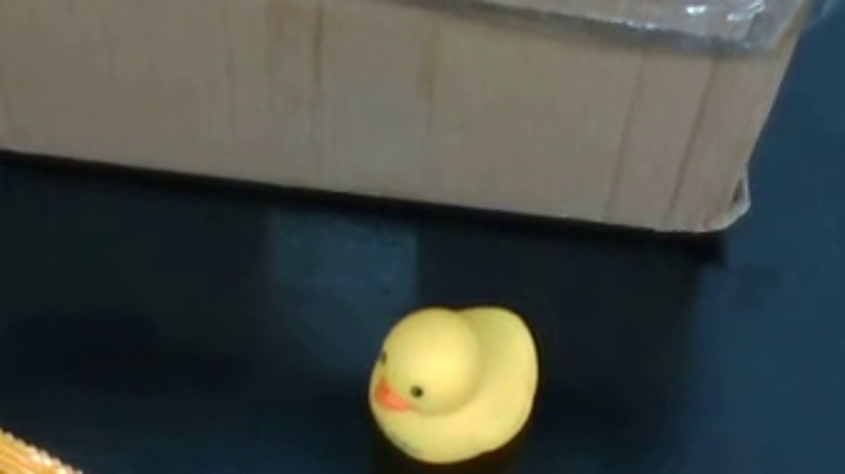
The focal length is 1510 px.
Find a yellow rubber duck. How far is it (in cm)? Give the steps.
Position in the image: (454, 370)
Endpoints: (372, 386), (537, 386)
Apparent size = 537 − 372 = 165 px
Real size ≈ 4.9 cm
Depth = focal length × real size ÷ apparent size = 1510 × 4.9 ÷ 165 = 44.8 cm
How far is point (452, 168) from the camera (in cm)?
47.7
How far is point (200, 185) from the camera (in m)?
0.50
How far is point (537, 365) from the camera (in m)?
0.44
